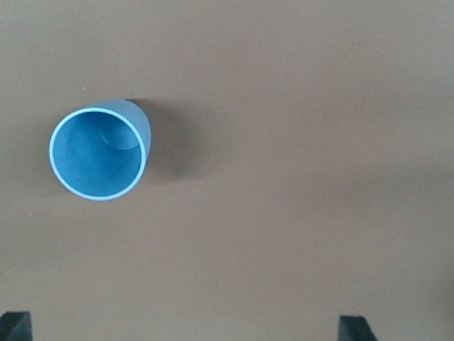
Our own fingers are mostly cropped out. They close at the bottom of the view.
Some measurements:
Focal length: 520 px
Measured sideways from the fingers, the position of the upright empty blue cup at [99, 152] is 10.8 centimetres to the left.
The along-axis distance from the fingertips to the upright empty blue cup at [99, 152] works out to 35.0 centimetres.
